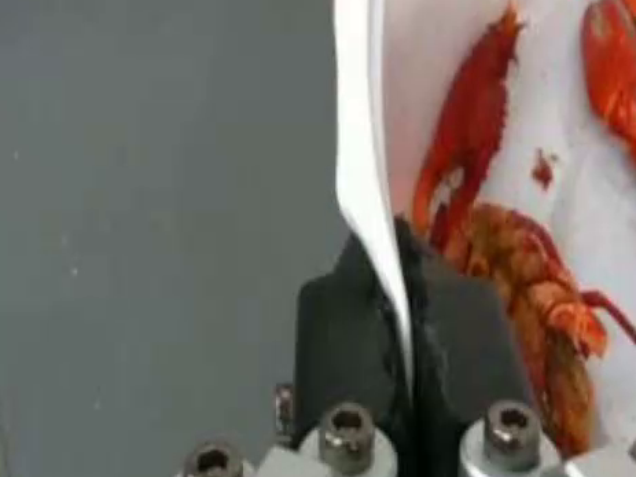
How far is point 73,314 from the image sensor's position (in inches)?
7.19

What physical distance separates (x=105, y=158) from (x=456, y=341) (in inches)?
5.03

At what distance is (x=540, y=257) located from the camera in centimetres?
15.7

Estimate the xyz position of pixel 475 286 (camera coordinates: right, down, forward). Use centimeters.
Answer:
(2.8, 0.6, 11.7)

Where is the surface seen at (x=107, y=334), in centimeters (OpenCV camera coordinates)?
(-5.7, 2.0, 18.1)

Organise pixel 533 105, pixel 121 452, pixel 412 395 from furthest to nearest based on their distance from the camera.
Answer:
pixel 533 105
pixel 121 452
pixel 412 395

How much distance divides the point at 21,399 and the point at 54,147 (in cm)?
5.7

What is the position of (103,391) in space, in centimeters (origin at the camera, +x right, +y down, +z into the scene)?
(-5.7, 3.0, 17.6)

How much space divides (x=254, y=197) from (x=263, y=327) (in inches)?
1.17

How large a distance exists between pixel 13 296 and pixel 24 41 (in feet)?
0.207

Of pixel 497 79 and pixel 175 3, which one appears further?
pixel 175 3

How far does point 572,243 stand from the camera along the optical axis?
186 mm

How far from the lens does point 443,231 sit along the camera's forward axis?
17.8 cm

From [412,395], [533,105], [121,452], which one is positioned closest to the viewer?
[412,395]

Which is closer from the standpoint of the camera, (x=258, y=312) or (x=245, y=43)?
(x=258, y=312)

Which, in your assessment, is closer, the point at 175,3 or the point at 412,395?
the point at 412,395

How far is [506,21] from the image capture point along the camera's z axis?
19.4 cm

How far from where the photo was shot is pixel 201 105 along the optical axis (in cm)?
20.2

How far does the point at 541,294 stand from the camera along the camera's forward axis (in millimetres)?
151

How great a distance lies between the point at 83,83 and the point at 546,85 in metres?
0.138

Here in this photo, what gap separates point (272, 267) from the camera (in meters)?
0.187

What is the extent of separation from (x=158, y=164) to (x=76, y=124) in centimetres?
2.7

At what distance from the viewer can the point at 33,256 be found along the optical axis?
188 mm
